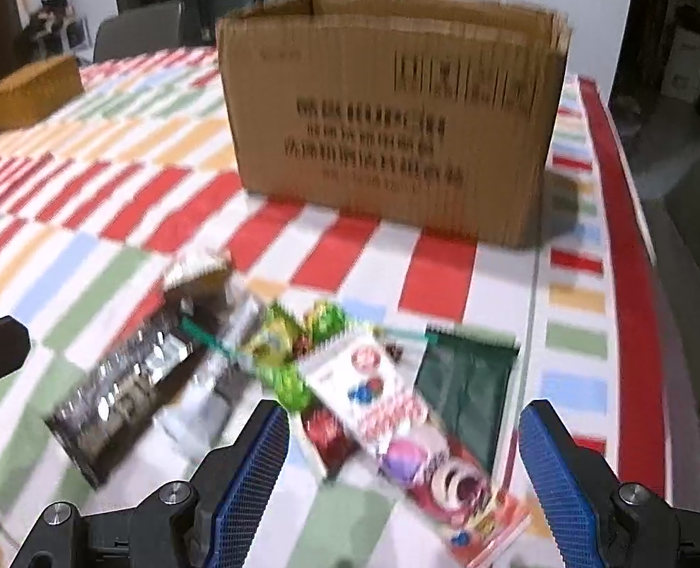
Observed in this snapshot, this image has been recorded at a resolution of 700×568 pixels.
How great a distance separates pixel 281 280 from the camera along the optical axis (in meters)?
0.29

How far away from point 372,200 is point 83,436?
0.24 meters

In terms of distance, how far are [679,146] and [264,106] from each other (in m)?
2.63

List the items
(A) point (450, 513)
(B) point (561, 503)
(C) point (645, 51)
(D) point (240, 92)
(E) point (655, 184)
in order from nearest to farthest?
(B) point (561, 503), (A) point (450, 513), (D) point (240, 92), (E) point (655, 184), (C) point (645, 51)

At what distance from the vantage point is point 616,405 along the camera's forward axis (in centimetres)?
20.2

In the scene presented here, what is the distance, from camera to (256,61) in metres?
0.26

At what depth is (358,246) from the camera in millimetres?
306

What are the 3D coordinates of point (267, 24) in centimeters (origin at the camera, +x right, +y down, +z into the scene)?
(-5.7, -16.3, 23.9)

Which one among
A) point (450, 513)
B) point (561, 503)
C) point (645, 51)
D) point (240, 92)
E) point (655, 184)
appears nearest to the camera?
point (561, 503)

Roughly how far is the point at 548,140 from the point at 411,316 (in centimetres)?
13.4

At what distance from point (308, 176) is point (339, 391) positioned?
0.18 metres

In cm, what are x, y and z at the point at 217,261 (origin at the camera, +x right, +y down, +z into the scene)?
(-7.8, -1.3, 24.9)

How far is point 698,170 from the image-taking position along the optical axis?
578 millimetres

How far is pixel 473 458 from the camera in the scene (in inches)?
7.17

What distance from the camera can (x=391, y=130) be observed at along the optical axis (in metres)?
0.26

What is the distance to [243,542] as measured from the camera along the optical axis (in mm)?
81

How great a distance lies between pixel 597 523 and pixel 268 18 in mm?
374

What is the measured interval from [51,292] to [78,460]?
0.562 feet

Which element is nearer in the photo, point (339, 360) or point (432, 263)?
point (339, 360)

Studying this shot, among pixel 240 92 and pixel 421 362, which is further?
pixel 240 92

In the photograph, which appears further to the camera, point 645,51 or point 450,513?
point 645,51

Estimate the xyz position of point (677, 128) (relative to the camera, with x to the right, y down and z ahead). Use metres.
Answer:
(2.064, -1.023, 2.085)

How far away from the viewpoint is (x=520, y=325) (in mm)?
247
